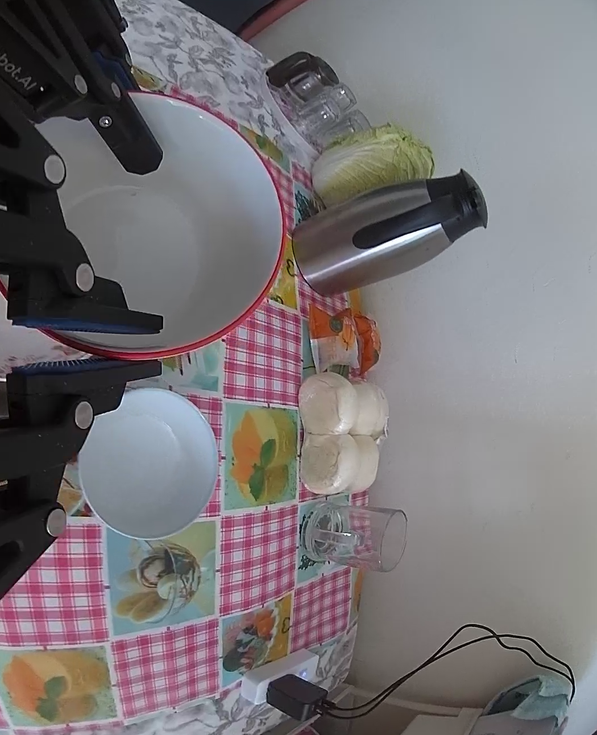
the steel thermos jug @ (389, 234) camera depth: 356mm
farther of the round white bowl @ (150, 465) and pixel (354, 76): Pixel (354, 76)
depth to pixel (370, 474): 423mm
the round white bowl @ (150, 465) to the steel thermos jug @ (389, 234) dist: 329mm
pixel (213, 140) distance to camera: 127mm
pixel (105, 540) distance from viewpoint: 232mm
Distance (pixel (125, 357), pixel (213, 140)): 104mm
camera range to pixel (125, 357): 95mm
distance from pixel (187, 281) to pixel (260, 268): 42mm
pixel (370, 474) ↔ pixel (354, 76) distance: 959mm
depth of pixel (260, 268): 132mm
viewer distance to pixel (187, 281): 153mm
